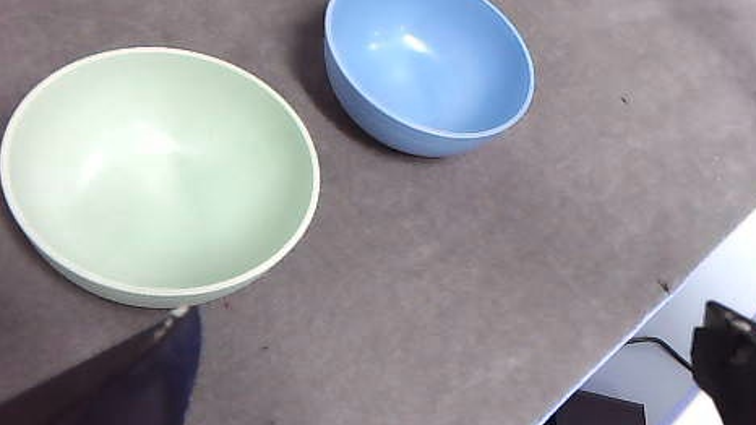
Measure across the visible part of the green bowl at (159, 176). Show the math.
True span ≈ 13.7 cm
Opposite edges: (46, 256), (270, 89)
Span in the image = √((270 − 46)² + (256 − 89)²) = 279 px
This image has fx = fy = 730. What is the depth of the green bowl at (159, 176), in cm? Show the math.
Distance = focal length × true span ÷ span in the image = 730 × 13.7 ÷ 279 = 35.8 cm
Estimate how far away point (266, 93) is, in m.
0.389
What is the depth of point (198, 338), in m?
0.113
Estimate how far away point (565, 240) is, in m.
0.489
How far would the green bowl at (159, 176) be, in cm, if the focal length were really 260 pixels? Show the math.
Distance = focal length × true span ÷ span in the image = 260 × 13.7 ÷ 279 = 12.8 cm
